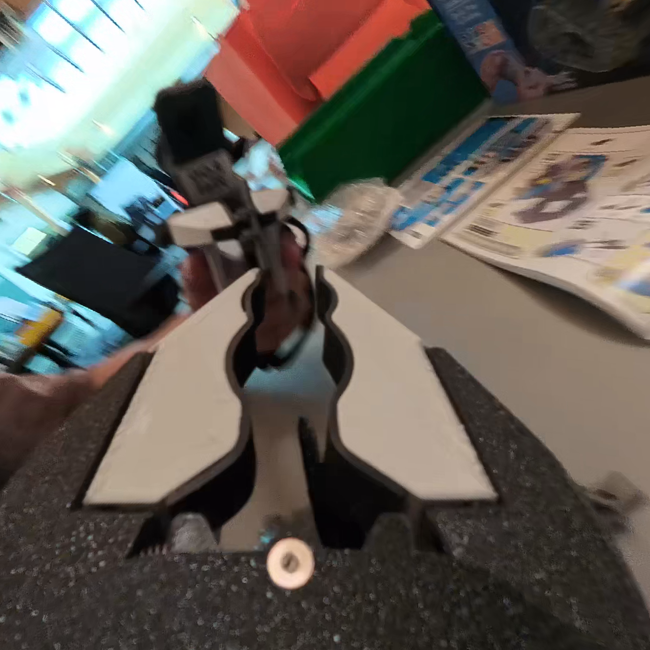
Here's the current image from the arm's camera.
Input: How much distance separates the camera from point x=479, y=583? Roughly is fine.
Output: The camera is 2 inches from point x=479, y=583.
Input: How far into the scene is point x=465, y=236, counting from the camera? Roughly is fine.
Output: It's 13 inches away.
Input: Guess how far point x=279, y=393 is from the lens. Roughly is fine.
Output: Maybe 14 inches.
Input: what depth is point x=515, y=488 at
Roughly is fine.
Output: 3 inches.
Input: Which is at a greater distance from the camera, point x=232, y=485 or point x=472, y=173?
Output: Farther: point x=472, y=173
